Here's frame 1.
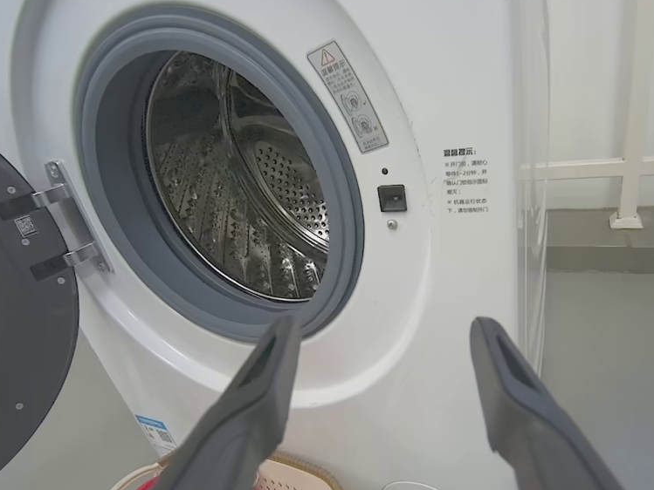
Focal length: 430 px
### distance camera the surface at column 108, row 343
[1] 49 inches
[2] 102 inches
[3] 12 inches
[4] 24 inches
[4]

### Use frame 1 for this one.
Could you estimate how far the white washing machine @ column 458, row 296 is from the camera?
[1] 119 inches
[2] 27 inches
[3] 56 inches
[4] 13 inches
[4]

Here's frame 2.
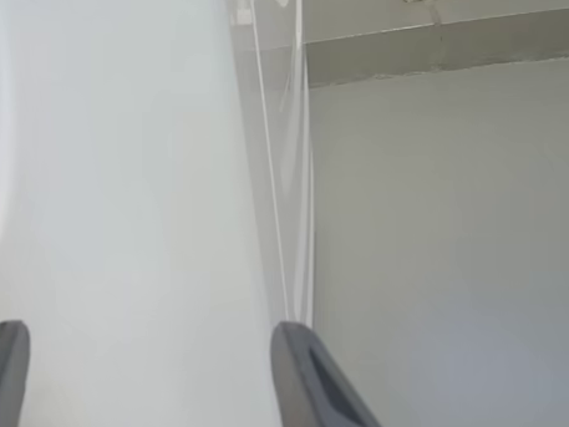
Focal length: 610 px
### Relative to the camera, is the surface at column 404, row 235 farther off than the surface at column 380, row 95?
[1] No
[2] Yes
[1]

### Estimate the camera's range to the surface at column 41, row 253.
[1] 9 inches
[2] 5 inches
[1]

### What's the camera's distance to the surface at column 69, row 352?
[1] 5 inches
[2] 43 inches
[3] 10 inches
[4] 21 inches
[3]

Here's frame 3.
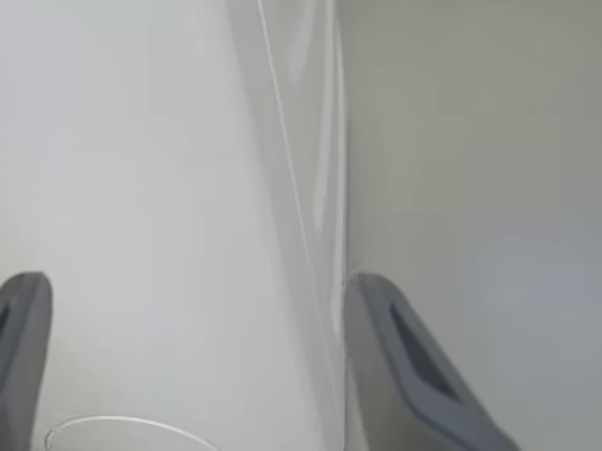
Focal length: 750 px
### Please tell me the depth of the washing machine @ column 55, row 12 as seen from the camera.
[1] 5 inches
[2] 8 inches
[2]

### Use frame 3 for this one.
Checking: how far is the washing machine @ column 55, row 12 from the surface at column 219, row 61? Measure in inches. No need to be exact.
2 inches

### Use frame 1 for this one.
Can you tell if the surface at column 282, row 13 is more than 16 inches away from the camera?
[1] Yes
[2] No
[2]

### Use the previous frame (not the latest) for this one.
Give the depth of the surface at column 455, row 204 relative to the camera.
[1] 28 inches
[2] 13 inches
[1]

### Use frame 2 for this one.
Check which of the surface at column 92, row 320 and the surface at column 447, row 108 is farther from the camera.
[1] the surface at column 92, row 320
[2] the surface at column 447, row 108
[2]

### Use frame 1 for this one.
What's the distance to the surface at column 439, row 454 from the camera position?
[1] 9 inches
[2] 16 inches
[2]

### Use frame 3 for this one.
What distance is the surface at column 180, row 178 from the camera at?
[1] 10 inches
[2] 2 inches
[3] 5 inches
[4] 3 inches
[1]

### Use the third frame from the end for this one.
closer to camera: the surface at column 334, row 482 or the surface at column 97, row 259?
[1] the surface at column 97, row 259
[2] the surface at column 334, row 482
[2]

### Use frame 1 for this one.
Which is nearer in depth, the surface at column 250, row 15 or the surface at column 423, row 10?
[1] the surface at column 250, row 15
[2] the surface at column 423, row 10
[2]

